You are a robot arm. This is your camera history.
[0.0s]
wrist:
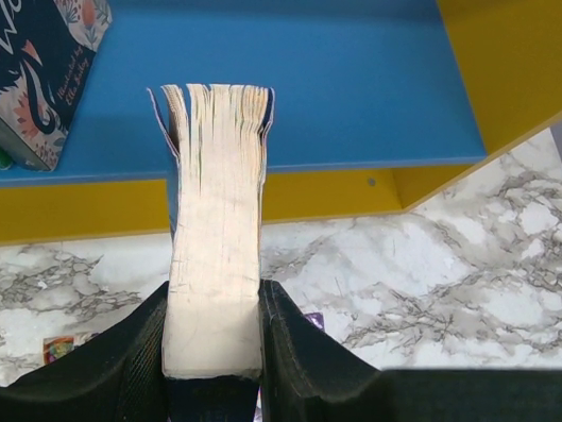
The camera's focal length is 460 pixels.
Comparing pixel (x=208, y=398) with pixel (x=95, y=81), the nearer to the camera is pixel (x=208, y=398).
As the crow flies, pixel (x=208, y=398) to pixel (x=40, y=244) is 35 centimeters.
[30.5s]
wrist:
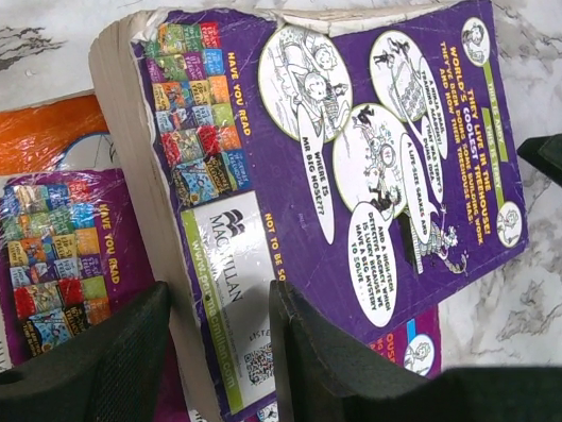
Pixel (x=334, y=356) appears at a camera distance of 8 centimeters.
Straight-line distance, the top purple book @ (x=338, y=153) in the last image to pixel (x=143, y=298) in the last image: 9 centimeters.
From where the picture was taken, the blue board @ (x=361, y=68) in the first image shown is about 40 centimeters away.
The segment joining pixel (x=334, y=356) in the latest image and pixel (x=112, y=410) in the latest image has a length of 4 centimeters.
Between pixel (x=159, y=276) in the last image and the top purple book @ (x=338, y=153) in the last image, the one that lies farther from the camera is the top purple book @ (x=338, y=153) in the last image.
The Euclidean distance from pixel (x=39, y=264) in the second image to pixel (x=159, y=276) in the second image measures 4 centimeters.
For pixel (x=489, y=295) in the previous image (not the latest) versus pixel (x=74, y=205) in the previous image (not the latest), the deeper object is pixel (x=489, y=295) in the previous image (not the latest).
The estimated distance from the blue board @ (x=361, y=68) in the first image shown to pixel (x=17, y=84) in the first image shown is 27 centimeters.
